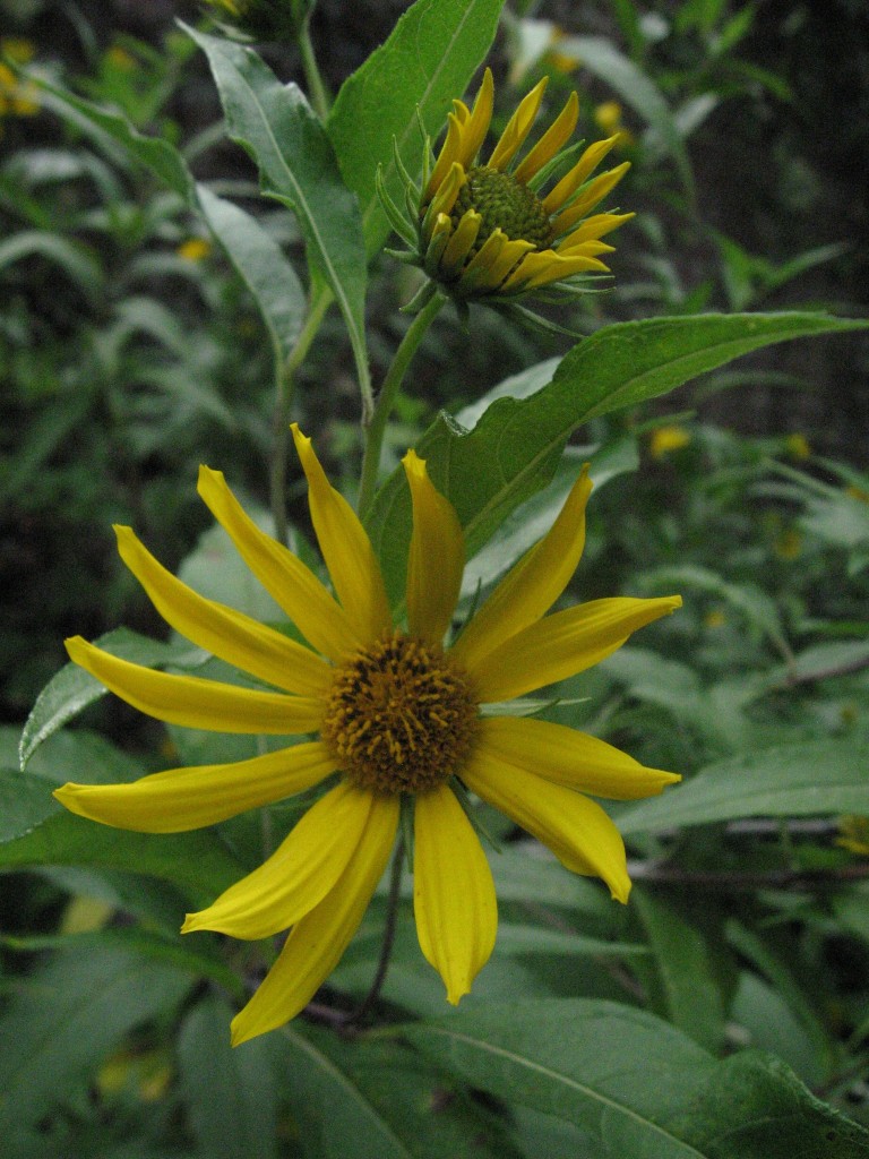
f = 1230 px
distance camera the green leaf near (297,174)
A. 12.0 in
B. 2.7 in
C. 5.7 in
C. 5.7 in
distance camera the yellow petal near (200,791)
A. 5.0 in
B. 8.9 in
A. 5.0 in
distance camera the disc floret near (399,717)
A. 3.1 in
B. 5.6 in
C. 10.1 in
B. 5.6 in
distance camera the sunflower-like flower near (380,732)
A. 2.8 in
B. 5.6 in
B. 5.6 in
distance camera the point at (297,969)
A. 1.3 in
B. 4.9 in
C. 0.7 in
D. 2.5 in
B. 4.9 in
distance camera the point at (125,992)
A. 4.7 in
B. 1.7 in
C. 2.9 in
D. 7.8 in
D. 7.8 in
